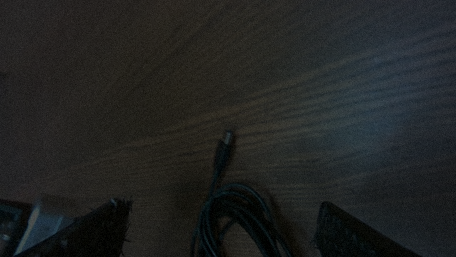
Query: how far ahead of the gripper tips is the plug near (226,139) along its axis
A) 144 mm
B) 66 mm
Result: A)
